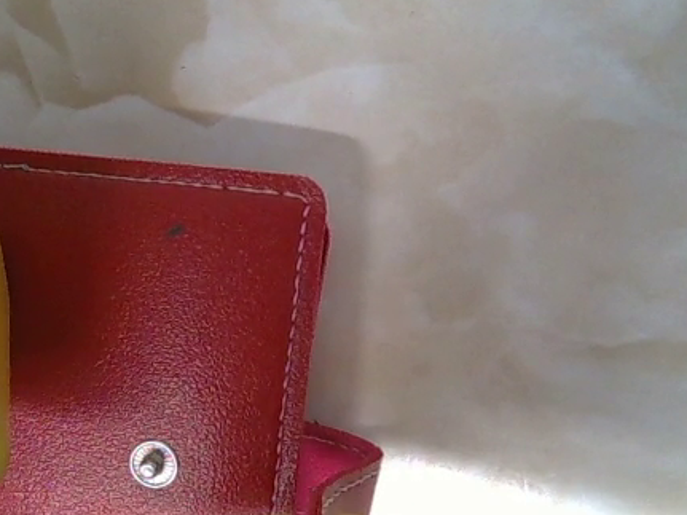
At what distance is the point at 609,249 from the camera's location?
11.2 cm

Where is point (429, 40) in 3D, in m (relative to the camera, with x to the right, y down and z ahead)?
(0.015, -0.037, 0.111)

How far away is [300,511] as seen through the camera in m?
0.102

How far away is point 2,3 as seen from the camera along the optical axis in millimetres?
119

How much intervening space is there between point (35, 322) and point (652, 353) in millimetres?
109

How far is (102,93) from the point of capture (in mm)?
119

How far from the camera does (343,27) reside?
11.3 cm

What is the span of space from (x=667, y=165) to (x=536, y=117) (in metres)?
0.023

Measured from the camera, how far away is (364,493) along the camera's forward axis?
4.46 inches

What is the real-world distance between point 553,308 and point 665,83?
0.041 metres

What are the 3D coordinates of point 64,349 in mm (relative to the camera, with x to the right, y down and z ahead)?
(-49, 16, 107)

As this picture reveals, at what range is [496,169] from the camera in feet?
0.369

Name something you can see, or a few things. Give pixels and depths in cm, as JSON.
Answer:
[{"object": "red wallet", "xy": [166, 348], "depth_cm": 10.5}]

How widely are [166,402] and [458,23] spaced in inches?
3.22

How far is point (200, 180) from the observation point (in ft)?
0.337
